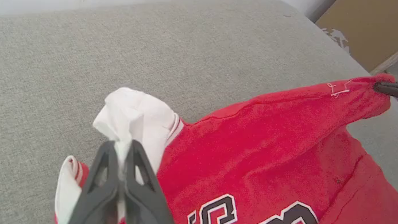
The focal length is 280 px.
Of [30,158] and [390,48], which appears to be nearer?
[30,158]

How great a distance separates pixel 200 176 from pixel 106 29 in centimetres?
22.0

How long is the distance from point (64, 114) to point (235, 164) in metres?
0.167

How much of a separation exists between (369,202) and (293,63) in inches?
8.30

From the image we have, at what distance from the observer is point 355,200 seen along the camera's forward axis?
0.343m

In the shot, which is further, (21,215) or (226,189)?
(226,189)

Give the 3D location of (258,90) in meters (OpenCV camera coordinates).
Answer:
(0.072, -0.027, 0.384)

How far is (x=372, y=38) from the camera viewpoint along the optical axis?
3.405ft

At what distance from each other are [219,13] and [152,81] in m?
0.229

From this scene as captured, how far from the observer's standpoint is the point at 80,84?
0.899ft

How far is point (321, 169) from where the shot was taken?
0.348 meters

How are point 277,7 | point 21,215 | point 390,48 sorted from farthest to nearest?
point 390,48
point 277,7
point 21,215

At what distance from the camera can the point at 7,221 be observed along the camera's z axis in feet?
0.570

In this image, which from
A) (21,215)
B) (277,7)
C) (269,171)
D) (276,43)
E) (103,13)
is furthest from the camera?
(277,7)

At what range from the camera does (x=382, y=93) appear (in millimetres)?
356

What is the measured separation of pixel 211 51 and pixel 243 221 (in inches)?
8.99

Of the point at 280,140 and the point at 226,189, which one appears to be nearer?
the point at 226,189

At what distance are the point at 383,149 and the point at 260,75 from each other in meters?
0.194

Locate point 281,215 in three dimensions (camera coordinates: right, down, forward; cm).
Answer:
(7.3, 9.5, 28.6)

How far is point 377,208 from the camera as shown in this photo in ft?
1.162

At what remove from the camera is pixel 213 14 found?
473 millimetres

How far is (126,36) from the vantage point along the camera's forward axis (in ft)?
1.157

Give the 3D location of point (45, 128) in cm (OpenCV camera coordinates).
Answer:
(-13.4, 1.5, 22.8)
